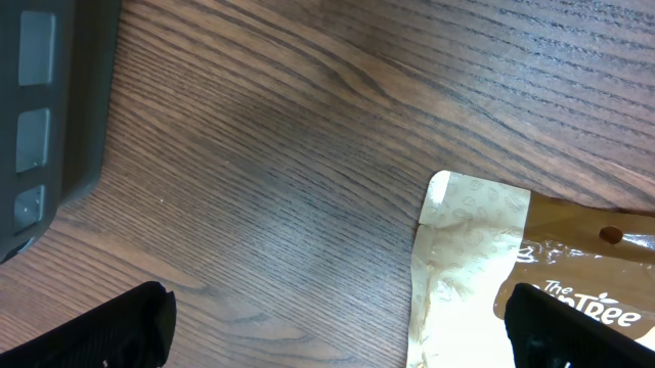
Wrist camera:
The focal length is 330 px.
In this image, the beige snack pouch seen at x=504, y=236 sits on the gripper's right.
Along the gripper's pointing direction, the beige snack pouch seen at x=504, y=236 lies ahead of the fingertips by 2.4 inches.
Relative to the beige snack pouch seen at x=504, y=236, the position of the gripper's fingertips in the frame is lower.
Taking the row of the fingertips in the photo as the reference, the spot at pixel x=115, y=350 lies below it.
